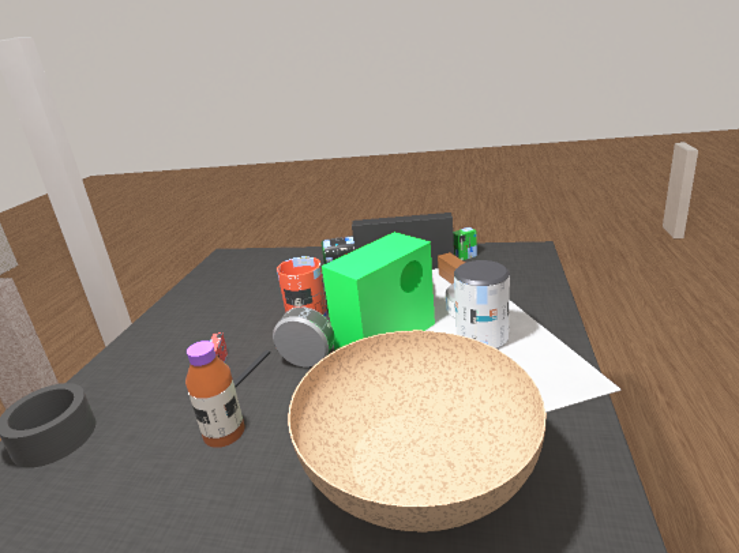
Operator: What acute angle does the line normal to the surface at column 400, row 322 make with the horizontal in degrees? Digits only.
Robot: 0
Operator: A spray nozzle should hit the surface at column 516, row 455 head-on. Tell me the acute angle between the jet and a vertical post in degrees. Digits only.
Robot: 45
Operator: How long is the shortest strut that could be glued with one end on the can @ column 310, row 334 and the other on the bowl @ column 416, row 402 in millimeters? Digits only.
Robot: 82
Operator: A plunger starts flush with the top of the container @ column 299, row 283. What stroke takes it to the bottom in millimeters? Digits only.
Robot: 90
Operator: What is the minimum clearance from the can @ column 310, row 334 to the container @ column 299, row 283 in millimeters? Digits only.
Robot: 75
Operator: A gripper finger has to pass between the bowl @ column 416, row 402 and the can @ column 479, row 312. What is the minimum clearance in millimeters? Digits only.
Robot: 91
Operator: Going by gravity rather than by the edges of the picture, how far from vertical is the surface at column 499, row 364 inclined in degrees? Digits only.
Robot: 8
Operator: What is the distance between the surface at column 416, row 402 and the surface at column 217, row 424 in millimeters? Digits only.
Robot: 237
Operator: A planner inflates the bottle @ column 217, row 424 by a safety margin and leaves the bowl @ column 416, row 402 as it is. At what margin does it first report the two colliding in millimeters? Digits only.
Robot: 91
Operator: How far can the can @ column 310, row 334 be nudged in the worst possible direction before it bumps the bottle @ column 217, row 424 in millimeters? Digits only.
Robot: 110
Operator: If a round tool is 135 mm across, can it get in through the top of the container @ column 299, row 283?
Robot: No
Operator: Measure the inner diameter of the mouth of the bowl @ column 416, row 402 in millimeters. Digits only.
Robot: 246
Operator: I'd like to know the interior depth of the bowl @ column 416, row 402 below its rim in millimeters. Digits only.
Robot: 80
